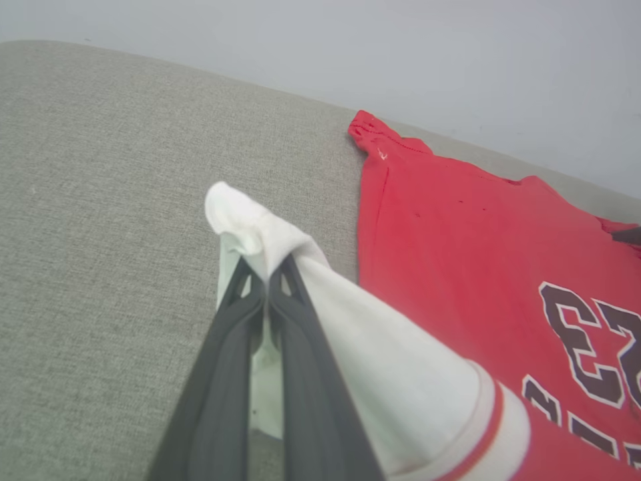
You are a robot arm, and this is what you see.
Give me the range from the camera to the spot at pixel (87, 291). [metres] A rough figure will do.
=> Around 0.15 metres.
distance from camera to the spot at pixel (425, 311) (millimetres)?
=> Around 210 millimetres.
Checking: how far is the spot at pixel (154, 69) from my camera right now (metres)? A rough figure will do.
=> Around 0.34 metres.
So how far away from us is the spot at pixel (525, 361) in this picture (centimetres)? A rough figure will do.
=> Around 21 centimetres.
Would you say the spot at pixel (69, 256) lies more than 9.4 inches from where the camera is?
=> No.
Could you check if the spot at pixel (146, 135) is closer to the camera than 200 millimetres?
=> No.
